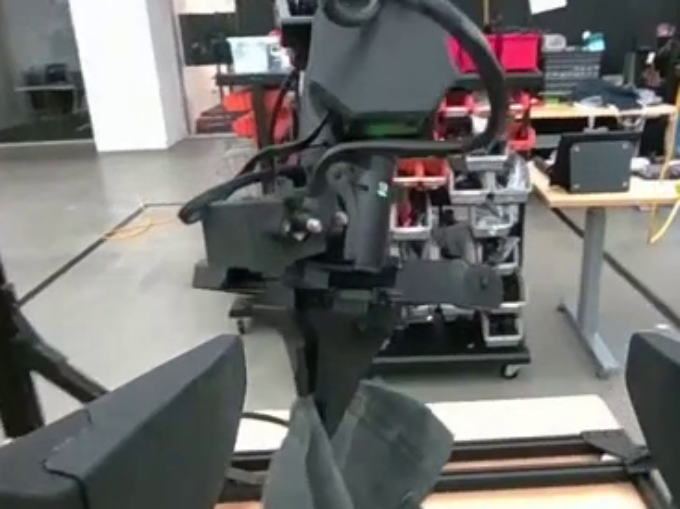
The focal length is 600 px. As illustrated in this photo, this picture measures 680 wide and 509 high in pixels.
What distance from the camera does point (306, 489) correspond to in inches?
10.03

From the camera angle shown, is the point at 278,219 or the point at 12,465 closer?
the point at 12,465

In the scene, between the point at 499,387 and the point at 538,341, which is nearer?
the point at 499,387

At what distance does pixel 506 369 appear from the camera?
8.841 ft

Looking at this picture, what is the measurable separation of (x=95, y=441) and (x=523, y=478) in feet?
2.50

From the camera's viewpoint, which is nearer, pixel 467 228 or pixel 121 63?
pixel 467 228

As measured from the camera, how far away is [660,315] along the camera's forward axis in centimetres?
323.5

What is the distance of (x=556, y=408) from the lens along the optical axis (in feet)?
2.90

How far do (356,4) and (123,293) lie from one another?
3.86m

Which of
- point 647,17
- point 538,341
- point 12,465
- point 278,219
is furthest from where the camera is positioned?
point 647,17

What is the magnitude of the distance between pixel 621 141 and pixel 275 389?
6.140 feet

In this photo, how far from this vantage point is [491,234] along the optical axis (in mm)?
2545

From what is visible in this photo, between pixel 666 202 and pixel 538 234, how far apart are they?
229.9 centimetres

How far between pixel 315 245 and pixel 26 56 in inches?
270.64

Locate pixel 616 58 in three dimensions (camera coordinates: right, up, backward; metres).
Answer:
(2.746, 1.953, -5.756)

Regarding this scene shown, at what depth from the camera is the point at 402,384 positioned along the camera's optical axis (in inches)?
105.89

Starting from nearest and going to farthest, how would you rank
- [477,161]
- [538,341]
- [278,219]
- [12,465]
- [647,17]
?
[12,465], [278,219], [477,161], [538,341], [647,17]

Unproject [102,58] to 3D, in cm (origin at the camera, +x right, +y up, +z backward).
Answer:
(-230.0, 191.4, -591.3)

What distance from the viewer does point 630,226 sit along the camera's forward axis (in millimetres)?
4613

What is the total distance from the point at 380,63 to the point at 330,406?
6.98 inches

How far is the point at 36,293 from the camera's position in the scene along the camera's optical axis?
12.867ft

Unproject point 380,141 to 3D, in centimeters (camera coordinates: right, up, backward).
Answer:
(2.1, 5.6, -29.6)

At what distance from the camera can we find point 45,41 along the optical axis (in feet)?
19.79
